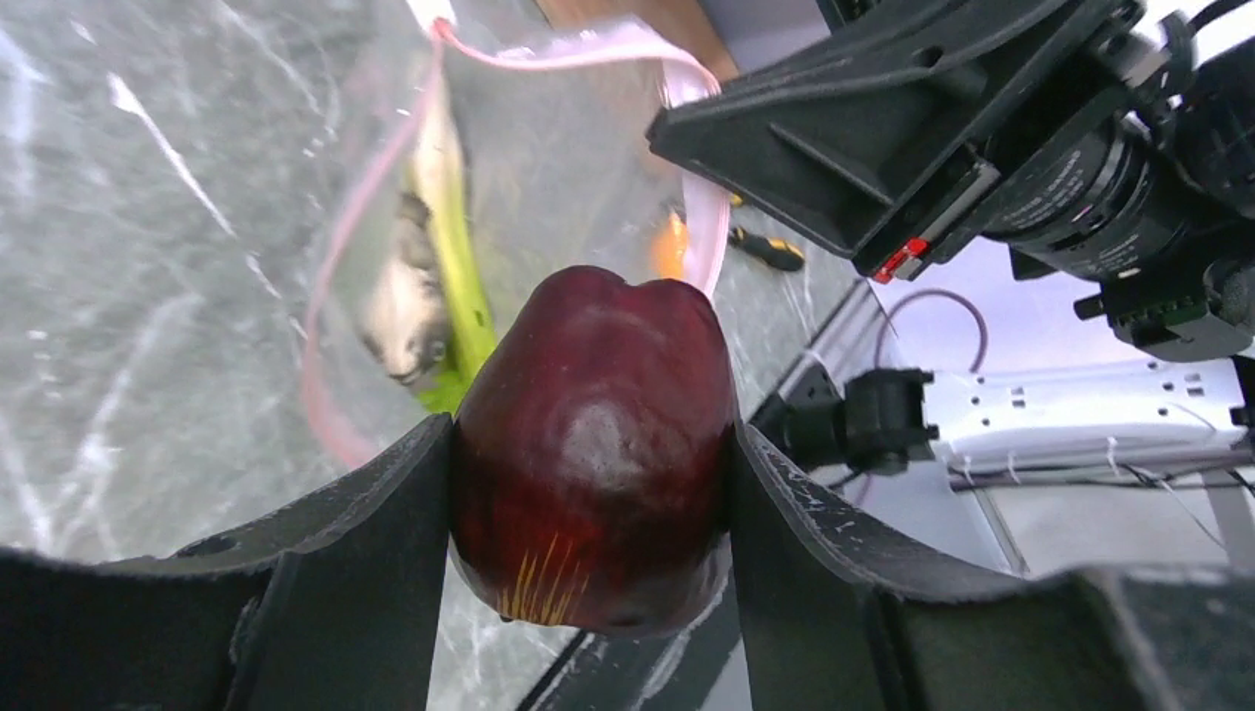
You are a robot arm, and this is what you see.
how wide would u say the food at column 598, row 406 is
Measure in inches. 2.2
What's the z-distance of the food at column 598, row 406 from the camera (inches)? 4.8
